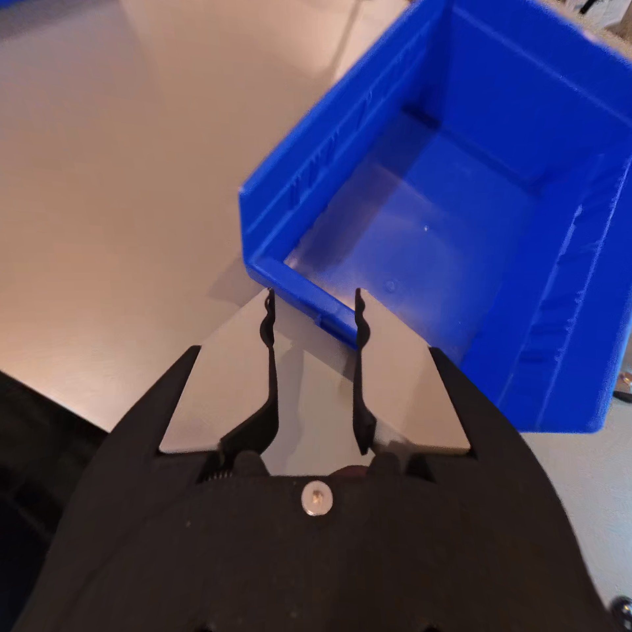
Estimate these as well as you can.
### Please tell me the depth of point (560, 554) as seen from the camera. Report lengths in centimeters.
4.6 cm

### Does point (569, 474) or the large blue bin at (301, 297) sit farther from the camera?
point (569, 474)

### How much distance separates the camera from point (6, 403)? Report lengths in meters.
0.307 m

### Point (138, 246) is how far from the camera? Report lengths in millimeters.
222 mm

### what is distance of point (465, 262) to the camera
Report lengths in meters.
0.261 m

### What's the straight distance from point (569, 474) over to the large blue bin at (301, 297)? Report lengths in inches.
10.9 in

